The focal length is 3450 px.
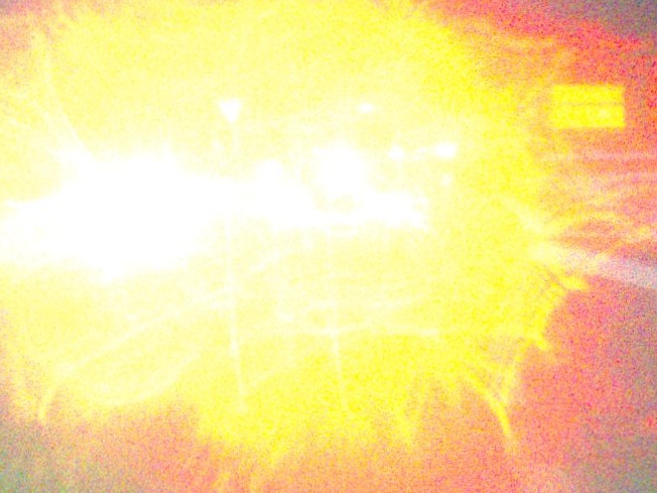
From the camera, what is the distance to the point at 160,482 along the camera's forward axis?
1663cm

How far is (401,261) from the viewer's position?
43535 millimetres

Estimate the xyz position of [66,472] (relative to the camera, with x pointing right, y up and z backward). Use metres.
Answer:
(-1.32, -1.13, -17.30)

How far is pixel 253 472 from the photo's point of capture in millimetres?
17696

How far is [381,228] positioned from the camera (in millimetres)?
43389

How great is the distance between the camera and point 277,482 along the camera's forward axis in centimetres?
1709

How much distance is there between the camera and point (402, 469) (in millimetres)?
18052

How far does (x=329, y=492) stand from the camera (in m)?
16.8

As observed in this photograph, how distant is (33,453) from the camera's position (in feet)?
60.5

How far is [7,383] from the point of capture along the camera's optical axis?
2359 cm
